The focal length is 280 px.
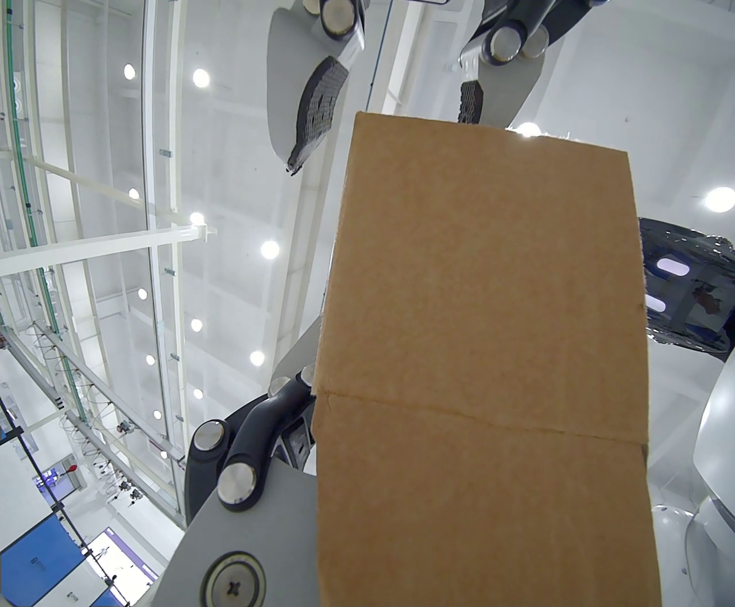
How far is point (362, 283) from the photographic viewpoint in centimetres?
7.2

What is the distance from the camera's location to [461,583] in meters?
0.05

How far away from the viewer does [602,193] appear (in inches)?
3.01

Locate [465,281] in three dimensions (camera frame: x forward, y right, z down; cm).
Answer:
(7.1, 3.1, -0.4)

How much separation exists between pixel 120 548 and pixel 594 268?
837.6 cm

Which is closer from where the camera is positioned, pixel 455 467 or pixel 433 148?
pixel 455 467

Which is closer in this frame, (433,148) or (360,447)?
(360,447)

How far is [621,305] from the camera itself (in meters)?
0.07

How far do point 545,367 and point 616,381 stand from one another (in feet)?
0.06

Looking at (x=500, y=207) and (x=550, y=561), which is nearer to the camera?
(x=550, y=561)

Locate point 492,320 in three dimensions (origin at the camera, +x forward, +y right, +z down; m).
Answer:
(0.068, 0.036, 0.006)

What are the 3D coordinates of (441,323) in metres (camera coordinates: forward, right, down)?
(0.068, 0.023, 0.007)

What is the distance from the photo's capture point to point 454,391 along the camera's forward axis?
6.3cm

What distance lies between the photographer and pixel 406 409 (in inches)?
2.46

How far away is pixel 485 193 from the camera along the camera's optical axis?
7.9 cm

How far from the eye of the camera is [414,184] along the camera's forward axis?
0.08 m

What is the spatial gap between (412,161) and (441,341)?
0.06 meters

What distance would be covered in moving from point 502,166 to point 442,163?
0.74 inches

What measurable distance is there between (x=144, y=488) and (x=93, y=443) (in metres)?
1.64

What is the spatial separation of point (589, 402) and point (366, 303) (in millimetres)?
60

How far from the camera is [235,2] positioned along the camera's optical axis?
3348 millimetres
